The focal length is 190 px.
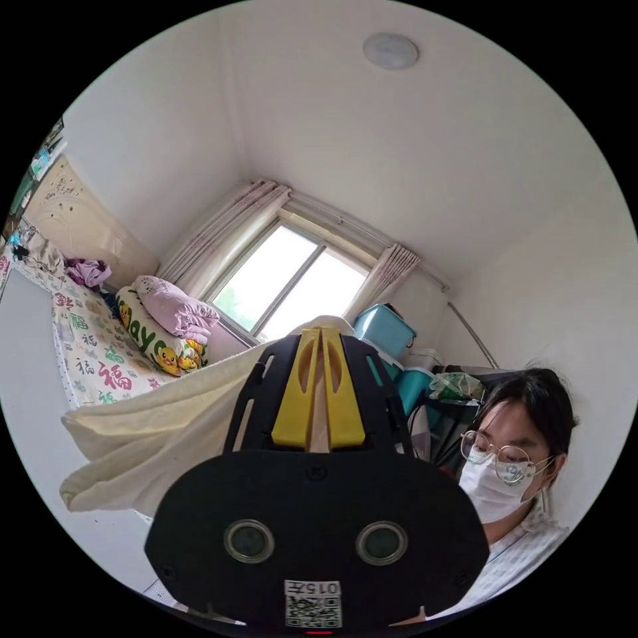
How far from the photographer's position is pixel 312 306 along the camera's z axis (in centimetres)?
222.3

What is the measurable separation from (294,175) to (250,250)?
116.1cm

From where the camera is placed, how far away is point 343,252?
2426 mm

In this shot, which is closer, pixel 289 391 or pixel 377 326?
pixel 289 391

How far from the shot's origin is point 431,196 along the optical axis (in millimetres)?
1411

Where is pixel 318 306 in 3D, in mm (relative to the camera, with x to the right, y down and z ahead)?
(-44, -240, 2231)

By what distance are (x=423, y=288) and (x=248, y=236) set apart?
7.997 feet

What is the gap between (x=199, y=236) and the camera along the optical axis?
1.830 meters

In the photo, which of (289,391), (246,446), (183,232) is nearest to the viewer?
(246,446)

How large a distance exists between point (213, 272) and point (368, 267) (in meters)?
1.954

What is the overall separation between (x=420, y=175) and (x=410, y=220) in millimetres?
619

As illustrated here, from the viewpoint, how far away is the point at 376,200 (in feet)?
5.984

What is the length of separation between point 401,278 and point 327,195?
4.712 ft

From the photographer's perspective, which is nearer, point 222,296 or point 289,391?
point 289,391

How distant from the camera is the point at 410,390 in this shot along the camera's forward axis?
50.00 inches

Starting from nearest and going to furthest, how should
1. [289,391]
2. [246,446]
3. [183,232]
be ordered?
[246,446], [289,391], [183,232]

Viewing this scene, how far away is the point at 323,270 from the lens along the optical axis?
7.701 feet

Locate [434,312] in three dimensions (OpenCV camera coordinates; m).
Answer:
(1.565, -0.196, 2.336)

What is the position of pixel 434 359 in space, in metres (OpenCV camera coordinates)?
(1.156, 0.346, 1.696)

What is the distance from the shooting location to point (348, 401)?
0.246 ft

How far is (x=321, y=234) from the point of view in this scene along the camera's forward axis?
2.387 meters

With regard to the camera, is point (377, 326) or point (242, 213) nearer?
point (377, 326)

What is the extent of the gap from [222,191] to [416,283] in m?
3.050
